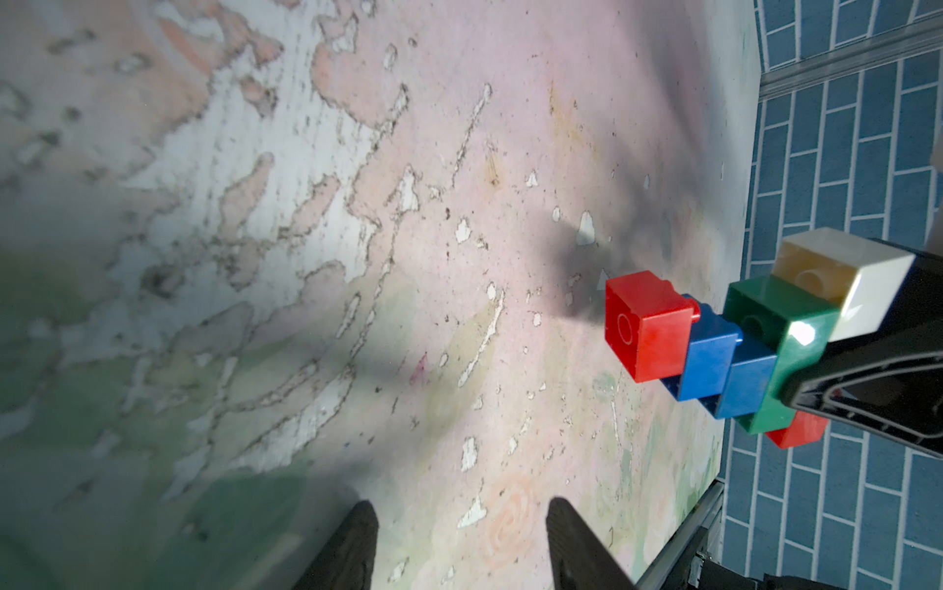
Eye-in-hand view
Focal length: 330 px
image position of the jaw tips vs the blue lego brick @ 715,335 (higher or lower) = lower
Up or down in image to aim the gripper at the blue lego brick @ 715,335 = up
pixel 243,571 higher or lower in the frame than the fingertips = lower
